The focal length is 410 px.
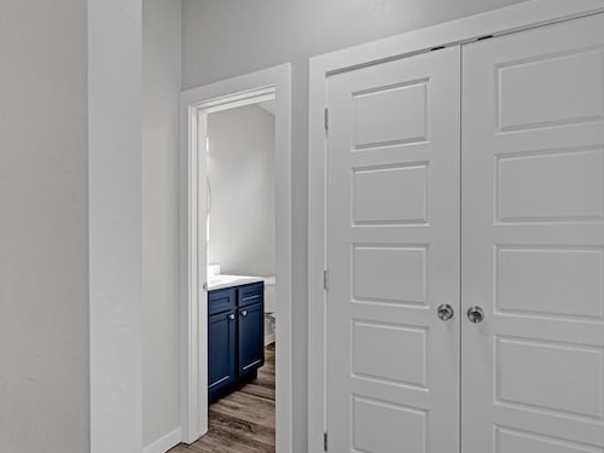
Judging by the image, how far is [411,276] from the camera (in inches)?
70.8

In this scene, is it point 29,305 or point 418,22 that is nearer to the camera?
point 29,305

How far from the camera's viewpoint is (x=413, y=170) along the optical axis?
1.80 meters

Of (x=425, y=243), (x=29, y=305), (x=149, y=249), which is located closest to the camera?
(x=29, y=305)

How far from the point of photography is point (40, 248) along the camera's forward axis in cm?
67

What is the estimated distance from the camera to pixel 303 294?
2.09 metres

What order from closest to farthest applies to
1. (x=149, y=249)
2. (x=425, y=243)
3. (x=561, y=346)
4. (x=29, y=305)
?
(x=29, y=305) → (x=561, y=346) → (x=425, y=243) → (x=149, y=249)

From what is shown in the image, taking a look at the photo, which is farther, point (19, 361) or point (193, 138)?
point (193, 138)

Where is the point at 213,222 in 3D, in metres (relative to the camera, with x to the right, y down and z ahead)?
(-0.92, -0.04, 4.36)

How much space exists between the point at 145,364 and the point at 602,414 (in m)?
2.21

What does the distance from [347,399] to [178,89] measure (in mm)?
2086

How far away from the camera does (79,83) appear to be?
616 mm

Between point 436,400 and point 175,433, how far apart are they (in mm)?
1669

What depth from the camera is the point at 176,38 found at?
8.65 feet

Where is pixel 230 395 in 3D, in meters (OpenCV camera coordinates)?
(-0.56, 1.34, 3.26)

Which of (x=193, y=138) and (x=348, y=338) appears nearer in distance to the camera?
(x=348, y=338)

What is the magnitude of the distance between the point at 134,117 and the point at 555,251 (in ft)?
4.92

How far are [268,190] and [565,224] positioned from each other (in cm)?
405

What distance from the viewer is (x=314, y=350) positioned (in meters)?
2.03

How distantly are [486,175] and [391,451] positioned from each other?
4.27 feet

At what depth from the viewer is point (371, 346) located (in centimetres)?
190

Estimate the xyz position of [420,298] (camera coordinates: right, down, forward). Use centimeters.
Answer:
(53, 32, 178)

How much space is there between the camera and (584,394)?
1441mm
